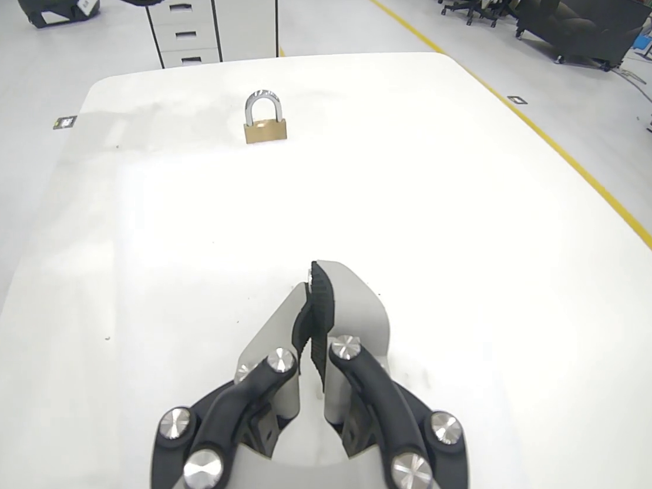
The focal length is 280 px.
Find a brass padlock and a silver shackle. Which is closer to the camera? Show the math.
Brass padlock: pixel (267, 130), depth ≈ 31.7 cm
Silver shackle: pixel (256, 95), depth ≈ 28.1 cm
Compare the depths: 28.1 < 31.7
Closer to the camera: silver shackle
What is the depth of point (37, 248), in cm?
24.0
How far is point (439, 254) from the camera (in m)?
0.238
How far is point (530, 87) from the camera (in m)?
2.001
